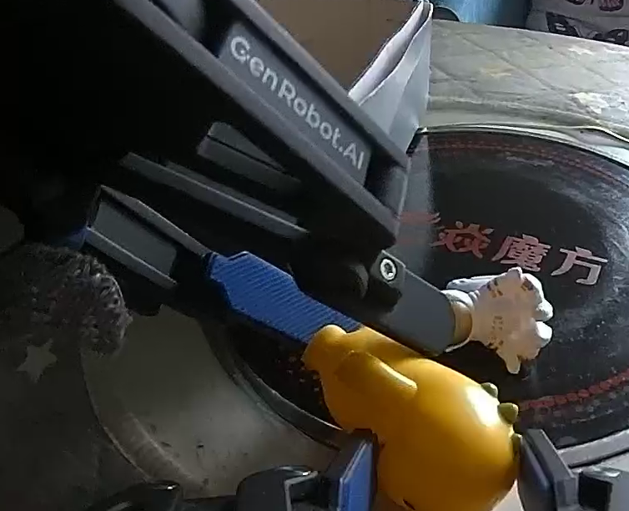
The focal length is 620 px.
A string stretched from point (515,468) to point (268,444) would measure 8.7 cm.
Along the camera's viewing axis, point (386,143) is 11.1 cm out.
Of point (384,185) and point (271,457), the one nearer the lens is point (384,185).
The camera's distance to point (515,468) comes out to 12.2 cm.
The z-distance from the camera to point (331,150) is 10.2 cm.
The camera's distance to point (240,421) comes out to 19.5 cm.
The distance between the lens and point (268,444) is 18.6 cm.
